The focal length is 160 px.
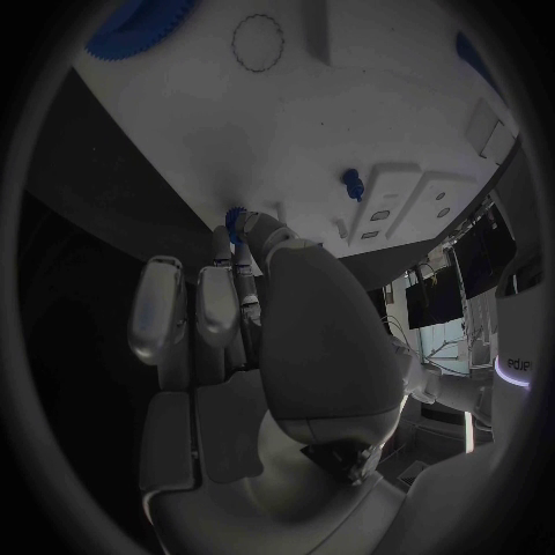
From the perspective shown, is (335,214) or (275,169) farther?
(335,214)

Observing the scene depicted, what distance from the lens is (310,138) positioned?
0.275 feet

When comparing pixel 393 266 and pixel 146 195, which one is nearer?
pixel 146 195

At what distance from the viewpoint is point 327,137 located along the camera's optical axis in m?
0.08

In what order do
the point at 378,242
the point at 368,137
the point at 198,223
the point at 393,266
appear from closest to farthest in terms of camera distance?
the point at 368,137 < the point at 198,223 < the point at 378,242 < the point at 393,266

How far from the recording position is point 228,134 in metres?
0.08

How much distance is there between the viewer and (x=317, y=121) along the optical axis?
0.244 ft

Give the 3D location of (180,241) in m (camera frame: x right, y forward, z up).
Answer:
(-0.110, 0.163, 0.033)

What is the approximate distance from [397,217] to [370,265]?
18.1 cm

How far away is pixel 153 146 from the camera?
0.222 ft

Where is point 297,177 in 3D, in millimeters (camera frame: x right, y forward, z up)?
(18, 112, 62)

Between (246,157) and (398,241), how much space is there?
26.4 centimetres

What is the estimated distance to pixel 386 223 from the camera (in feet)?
0.54

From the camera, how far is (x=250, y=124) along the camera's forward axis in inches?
2.89

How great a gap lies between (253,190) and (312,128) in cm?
6.0

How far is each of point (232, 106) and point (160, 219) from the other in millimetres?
113

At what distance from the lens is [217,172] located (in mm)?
99

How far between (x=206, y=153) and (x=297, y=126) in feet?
0.19

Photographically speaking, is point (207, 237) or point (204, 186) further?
point (207, 237)

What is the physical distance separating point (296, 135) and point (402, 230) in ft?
0.68

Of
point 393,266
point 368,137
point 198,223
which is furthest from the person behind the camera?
point 393,266

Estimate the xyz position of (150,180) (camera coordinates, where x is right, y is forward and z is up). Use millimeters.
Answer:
(-95, 90, 59)

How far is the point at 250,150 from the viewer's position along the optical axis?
89mm
